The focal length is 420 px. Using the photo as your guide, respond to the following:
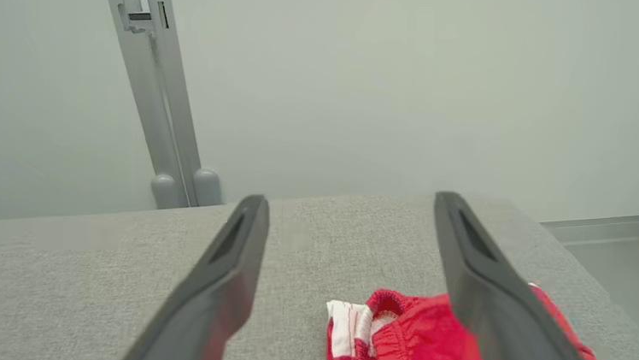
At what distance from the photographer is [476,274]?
3.19 inches

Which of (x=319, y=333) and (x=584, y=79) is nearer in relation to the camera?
(x=319, y=333)

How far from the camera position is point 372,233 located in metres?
0.379

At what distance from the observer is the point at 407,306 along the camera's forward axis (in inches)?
10.19

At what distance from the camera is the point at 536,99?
26.93 inches

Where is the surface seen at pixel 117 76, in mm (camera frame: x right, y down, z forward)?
(-285, -146, 601)

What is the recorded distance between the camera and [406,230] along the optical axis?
0.383 meters

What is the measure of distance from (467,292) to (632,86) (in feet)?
2.638

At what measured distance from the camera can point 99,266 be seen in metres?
0.340

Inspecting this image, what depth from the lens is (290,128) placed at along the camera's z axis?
0.677 metres

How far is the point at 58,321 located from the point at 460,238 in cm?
30.0

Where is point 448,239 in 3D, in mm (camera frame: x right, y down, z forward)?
(30, 14, 95)

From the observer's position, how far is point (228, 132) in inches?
26.52

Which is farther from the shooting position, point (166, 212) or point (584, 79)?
point (584, 79)

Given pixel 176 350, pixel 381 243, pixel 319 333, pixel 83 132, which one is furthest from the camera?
pixel 83 132

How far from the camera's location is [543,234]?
395 millimetres

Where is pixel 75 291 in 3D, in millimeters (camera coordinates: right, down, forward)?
(-178, 82, 314)

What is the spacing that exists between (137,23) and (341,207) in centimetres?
38.8

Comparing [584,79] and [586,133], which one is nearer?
[584,79]

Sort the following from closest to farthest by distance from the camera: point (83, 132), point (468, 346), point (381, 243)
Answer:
point (468, 346), point (381, 243), point (83, 132)

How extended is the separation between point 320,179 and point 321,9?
280 mm

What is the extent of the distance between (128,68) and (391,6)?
1.252 ft

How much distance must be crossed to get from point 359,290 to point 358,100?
403mm
